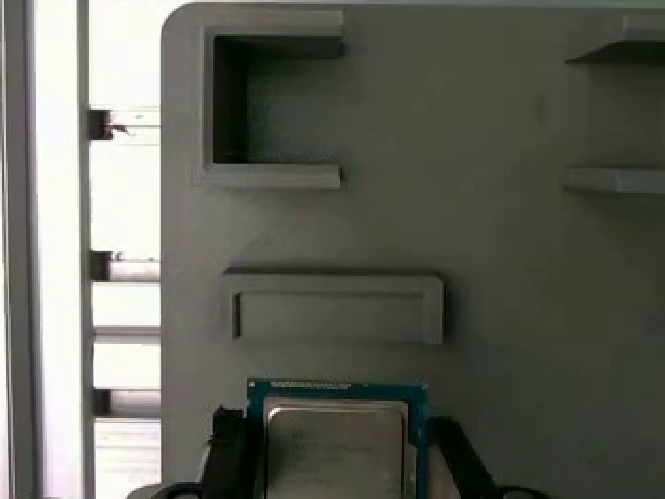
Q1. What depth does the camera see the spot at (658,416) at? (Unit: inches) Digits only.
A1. 8.4

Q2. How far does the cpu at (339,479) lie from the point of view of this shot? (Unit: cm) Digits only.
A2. 15.9

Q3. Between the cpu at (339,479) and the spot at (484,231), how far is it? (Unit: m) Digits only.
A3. 0.080

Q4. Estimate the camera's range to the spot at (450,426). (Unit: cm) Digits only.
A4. 15.9

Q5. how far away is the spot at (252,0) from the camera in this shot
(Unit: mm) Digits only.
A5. 206

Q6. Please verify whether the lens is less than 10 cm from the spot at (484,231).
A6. No.

